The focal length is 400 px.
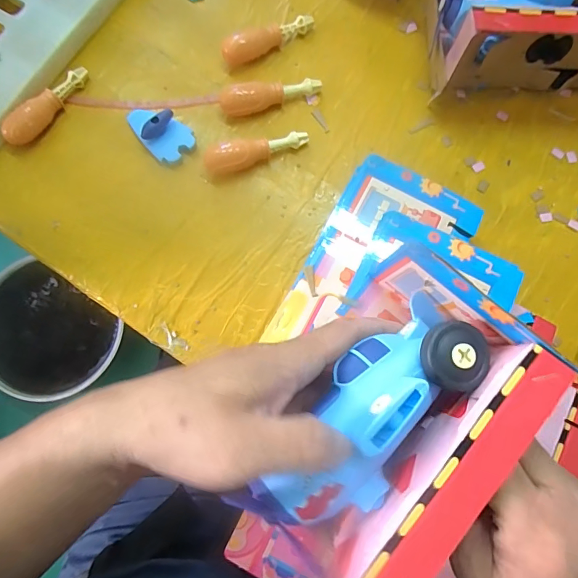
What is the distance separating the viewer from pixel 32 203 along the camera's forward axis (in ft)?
1.188

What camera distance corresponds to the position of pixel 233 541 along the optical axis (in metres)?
0.269

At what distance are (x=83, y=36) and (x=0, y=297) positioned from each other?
790 millimetres

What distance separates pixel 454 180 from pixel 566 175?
10.6 centimetres

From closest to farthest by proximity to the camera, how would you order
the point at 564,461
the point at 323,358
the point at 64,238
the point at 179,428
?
1. the point at 179,428
2. the point at 323,358
3. the point at 564,461
4. the point at 64,238

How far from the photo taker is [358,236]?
0.329 m

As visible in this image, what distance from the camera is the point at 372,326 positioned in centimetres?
23.7

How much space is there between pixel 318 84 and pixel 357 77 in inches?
1.75

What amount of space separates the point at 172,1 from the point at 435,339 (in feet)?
1.382

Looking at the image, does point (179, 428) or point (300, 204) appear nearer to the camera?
point (179, 428)

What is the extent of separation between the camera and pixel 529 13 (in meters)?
0.305

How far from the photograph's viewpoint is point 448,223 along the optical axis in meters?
0.332

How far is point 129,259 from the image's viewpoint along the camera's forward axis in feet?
1.178

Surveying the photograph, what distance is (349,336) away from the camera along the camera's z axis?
228mm

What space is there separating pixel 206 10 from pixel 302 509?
1.488ft

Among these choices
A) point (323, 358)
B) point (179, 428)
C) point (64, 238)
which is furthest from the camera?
point (64, 238)

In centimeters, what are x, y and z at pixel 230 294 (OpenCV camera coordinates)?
(-5.1, 0.5, 35.2)

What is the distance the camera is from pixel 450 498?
0.189 metres

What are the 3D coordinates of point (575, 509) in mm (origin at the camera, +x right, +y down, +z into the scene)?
(134, 103, 188)

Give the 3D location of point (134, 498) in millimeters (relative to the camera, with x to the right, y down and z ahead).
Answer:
(-153, 207, 398)

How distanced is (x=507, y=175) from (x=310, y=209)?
188 millimetres

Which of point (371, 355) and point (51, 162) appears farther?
point (51, 162)

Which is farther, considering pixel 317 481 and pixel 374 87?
pixel 374 87
